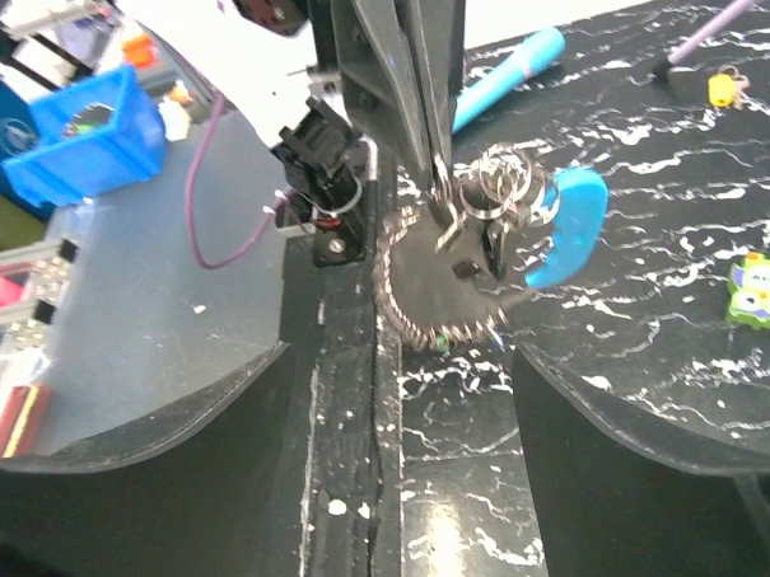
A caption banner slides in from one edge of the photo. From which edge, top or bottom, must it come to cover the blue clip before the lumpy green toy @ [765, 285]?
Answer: Top
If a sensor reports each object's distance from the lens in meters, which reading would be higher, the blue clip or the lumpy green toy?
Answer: The lumpy green toy
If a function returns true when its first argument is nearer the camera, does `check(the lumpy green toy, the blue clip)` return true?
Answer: No
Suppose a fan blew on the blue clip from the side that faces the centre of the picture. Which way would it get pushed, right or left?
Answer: Right
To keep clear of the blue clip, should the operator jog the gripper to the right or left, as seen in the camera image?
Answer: Left
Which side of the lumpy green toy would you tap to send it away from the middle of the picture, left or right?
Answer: Left
